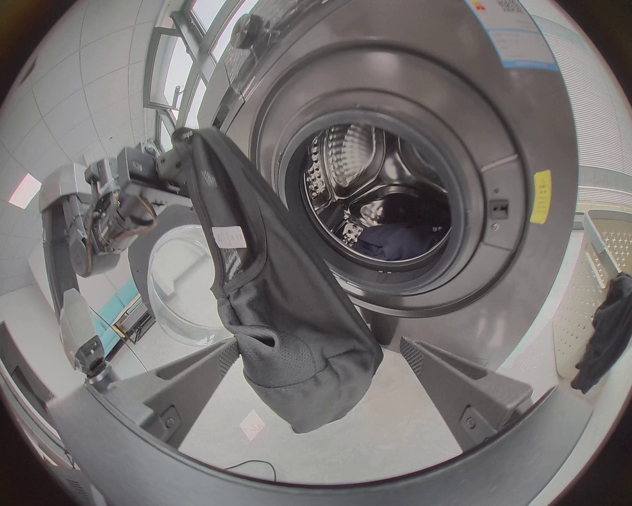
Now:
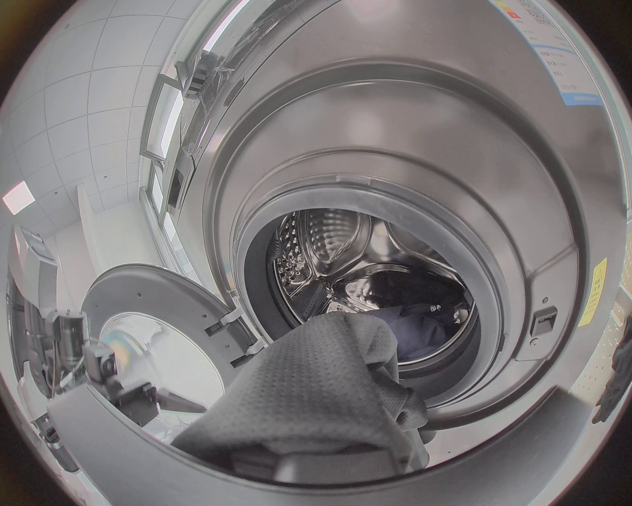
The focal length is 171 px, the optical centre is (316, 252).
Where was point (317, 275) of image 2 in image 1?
[336, 198]
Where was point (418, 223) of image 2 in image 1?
[401, 130]
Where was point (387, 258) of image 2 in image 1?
[398, 182]
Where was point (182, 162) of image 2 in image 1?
[230, 98]
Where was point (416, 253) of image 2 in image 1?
[423, 178]
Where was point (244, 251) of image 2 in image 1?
[286, 160]
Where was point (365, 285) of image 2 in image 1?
[379, 208]
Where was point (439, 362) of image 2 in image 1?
[431, 257]
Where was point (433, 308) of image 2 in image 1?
[434, 229]
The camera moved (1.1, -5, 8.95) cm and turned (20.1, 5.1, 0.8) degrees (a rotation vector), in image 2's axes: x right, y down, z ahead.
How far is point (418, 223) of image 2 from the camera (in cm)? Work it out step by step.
Same point in image 1: (401, 130)
Lens distortion: too large to triangulate
Depth by eye ≈ 8.7 cm
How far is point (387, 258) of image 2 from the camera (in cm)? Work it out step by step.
Same point in image 1: (398, 182)
Lens distortion: too large to triangulate
Depth by eye ≈ 40.1 cm
